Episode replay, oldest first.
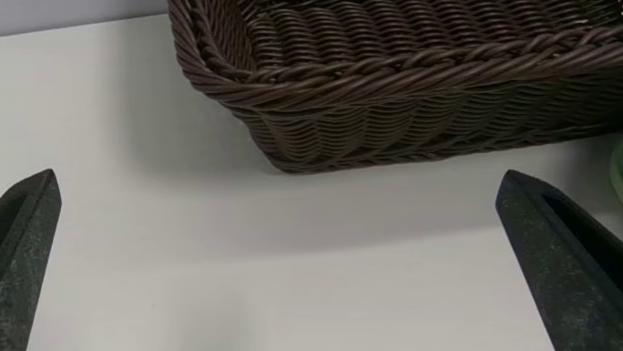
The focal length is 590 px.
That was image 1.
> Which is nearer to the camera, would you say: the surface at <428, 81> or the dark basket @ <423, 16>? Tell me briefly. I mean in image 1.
the surface at <428, 81>
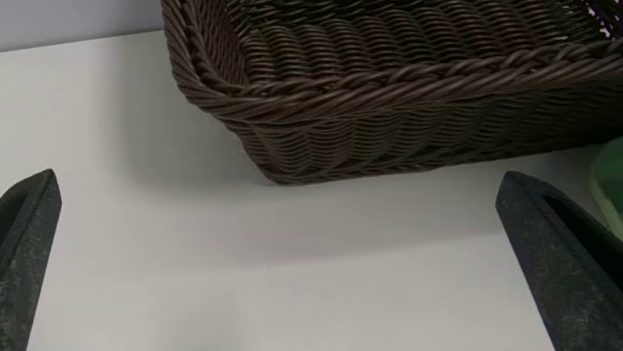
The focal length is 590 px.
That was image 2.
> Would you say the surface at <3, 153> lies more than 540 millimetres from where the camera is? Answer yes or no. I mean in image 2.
no
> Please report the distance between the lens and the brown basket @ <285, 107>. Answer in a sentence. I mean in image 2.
The brown basket @ <285, 107> sits about 239 millimetres away.
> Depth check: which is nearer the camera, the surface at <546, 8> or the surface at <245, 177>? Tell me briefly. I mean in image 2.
Closer: the surface at <245, 177>
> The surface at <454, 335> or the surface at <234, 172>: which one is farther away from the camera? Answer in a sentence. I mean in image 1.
That would be the surface at <234, 172>.
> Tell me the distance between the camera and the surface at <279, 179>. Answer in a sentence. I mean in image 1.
Its depth is about 325 millimetres.
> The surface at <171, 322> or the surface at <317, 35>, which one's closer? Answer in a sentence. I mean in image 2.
The surface at <171, 322> is in front.
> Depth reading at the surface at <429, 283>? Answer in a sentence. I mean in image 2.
It's 298 millimetres away.
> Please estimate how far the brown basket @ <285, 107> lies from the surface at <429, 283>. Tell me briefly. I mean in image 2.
Best guess: 121 millimetres.
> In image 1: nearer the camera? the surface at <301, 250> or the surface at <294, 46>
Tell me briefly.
The surface at <301, 250>.
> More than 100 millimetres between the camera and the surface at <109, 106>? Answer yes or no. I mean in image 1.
yes
